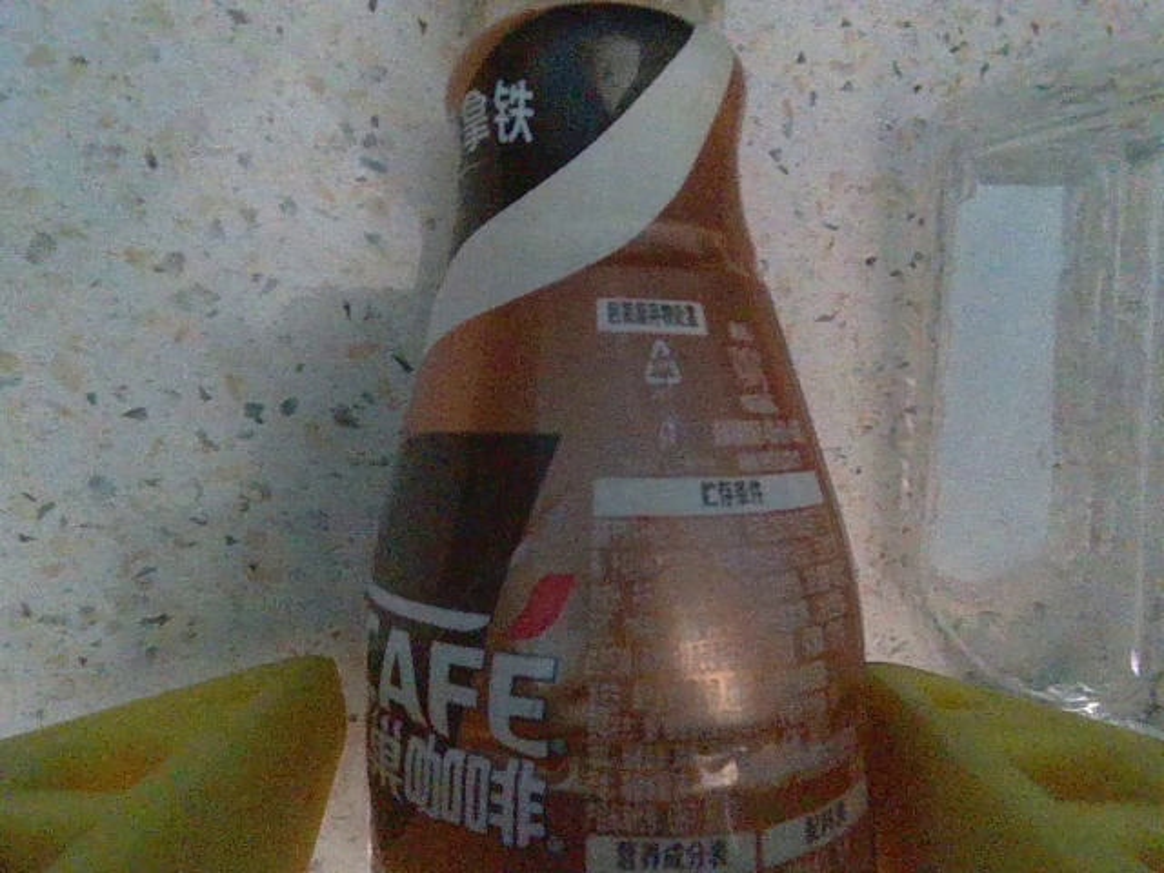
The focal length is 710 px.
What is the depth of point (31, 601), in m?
0.09
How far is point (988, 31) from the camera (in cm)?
13.2
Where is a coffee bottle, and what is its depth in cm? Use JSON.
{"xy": [619, 546], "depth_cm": 6.4}
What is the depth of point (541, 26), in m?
0.08
